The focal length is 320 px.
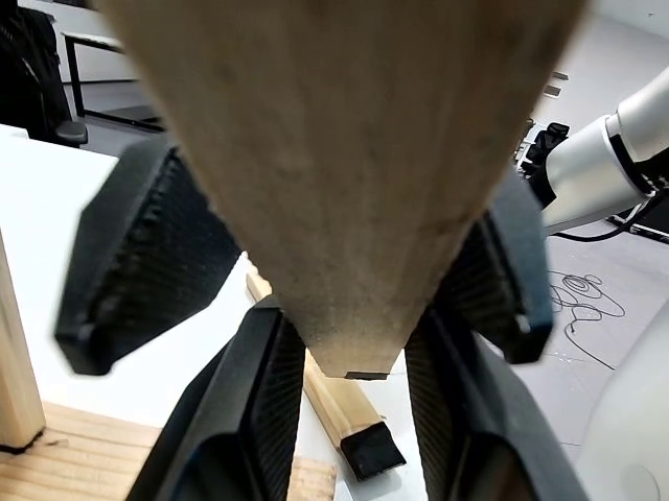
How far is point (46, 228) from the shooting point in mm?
364

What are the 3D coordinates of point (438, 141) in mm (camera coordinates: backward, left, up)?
(-33, -10, 13)

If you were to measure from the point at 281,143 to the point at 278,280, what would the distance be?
0.03m

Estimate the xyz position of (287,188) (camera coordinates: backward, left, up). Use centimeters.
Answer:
(-3.7, 0.7, 1.0)

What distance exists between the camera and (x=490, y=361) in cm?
6.1

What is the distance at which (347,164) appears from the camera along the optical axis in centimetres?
3.5

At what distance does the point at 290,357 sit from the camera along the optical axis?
0.07 metres

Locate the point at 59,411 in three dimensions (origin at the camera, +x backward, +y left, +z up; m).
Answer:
(-0.186, 0.169, -0.084)

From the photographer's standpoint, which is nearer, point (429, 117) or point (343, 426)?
point (429, 117)

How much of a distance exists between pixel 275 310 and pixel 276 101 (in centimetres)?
5.1

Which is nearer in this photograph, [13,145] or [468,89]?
[468,89]

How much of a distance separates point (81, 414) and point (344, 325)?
0.689 feet

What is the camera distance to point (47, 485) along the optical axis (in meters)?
0.16

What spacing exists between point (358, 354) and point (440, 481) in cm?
3.6

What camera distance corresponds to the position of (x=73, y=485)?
0.522ft

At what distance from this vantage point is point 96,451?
0.573 feet

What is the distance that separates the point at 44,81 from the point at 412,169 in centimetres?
156.5

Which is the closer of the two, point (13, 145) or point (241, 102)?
point (241, 102)

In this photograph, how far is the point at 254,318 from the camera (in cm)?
7.1

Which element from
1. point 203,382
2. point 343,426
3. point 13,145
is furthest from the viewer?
point 13,145

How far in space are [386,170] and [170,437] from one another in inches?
2.14

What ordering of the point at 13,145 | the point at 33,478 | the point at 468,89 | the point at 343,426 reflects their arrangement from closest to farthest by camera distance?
the point at 468,89 < the point at 33,478 < the point at 343,426 < the point at 13,145

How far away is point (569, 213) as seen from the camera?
27.4cm
